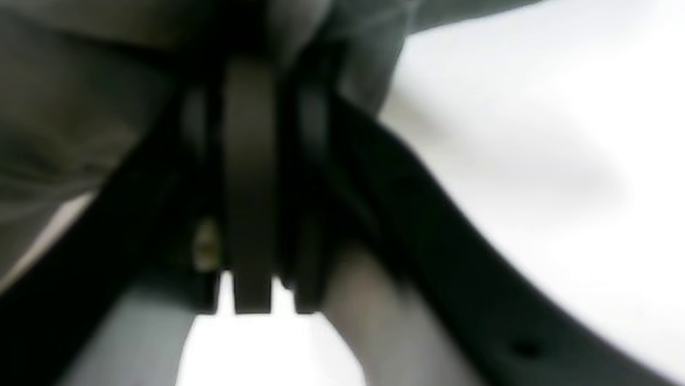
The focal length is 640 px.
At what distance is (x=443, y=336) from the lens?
6.4 cm

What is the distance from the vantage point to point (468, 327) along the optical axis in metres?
0.063

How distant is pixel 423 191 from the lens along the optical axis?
3.31 inches

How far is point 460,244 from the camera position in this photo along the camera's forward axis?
0.247ft

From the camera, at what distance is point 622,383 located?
0.194 feet

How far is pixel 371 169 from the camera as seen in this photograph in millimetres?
88

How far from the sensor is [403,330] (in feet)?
0.243

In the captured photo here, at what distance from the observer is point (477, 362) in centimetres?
5.9

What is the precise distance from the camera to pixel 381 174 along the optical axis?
8.7 cm
